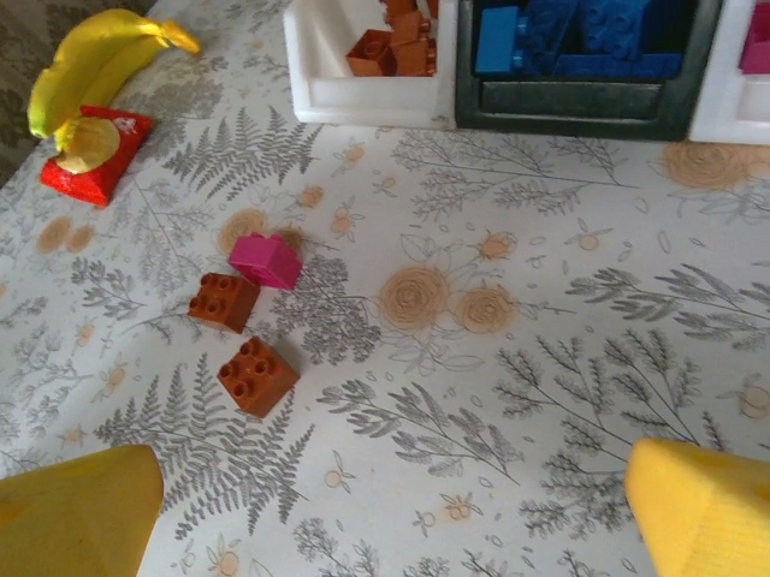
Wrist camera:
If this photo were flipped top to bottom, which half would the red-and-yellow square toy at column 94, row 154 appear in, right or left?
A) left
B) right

A) left

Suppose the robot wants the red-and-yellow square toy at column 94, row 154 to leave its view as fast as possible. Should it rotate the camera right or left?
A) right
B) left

A) right

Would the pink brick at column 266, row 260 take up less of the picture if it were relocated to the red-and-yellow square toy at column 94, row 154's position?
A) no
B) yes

B) yes

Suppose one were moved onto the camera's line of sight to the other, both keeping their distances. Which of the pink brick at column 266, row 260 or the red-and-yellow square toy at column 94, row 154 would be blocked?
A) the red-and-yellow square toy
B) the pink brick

A) the red-and-yellow square toy

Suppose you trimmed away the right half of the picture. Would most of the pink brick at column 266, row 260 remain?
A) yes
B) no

A) yes

